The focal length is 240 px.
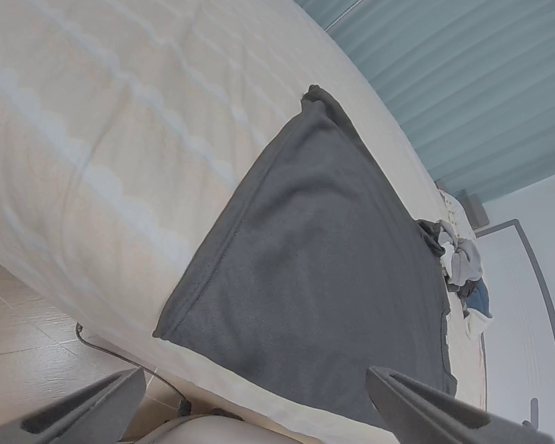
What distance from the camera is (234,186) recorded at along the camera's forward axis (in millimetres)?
188

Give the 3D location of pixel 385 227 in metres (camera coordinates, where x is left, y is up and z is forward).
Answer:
(-0.175, -0.006, 0.378)

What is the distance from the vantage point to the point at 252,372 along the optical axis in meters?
0.147

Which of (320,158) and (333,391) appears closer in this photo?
(333,391)

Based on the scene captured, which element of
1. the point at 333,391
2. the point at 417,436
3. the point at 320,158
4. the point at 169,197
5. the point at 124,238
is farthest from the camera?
the point at 320,158

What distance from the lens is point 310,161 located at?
0.278m

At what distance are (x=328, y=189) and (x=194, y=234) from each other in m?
0.178

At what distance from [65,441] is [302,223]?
0.211m

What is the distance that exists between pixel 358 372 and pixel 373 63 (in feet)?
5.634

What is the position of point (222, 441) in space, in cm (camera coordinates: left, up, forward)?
(7.0, -29.7, 24.1)

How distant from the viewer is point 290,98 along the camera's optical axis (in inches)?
13.17

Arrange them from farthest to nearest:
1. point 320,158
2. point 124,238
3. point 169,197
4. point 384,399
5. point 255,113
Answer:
point 320,158
point 255,113
point 169,197
point 124,238
point 384,399

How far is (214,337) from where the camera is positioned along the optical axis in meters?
0.137

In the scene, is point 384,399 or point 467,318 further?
point 467,318

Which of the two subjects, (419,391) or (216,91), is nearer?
(419,391)

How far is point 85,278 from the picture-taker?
0.126 metres

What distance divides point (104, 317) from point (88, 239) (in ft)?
0.246

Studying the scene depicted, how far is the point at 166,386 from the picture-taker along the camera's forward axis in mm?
411

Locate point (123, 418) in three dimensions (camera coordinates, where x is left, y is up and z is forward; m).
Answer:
(0.055, -0.069, 0.058)

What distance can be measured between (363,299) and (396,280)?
126 millimetres

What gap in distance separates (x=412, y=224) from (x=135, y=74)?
567 mm

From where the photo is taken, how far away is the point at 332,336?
192 millimetres

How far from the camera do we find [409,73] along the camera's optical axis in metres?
1.320
